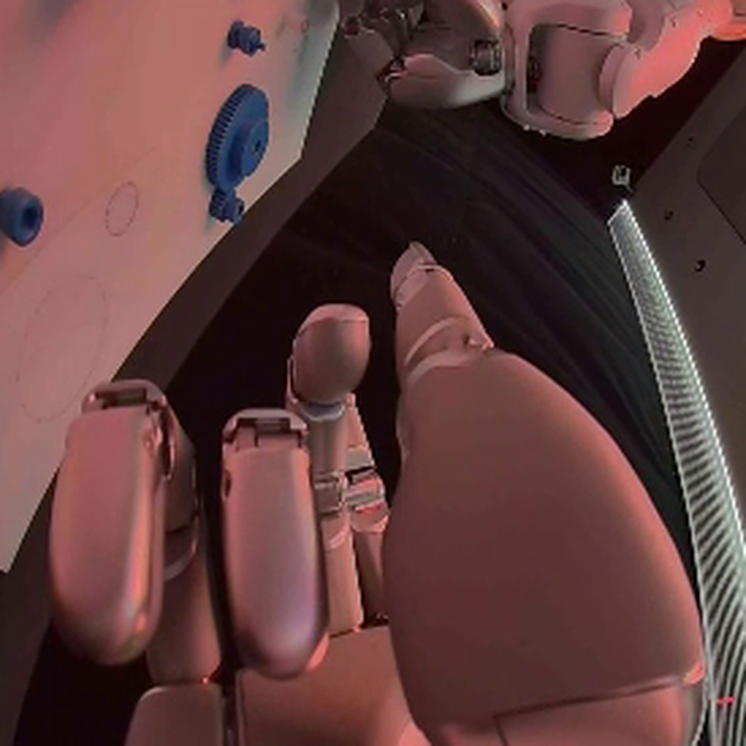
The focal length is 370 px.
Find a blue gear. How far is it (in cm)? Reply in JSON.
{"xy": [240, 139], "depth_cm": 19.2}
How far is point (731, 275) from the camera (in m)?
1.478
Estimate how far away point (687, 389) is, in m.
1.520
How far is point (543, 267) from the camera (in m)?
1.454
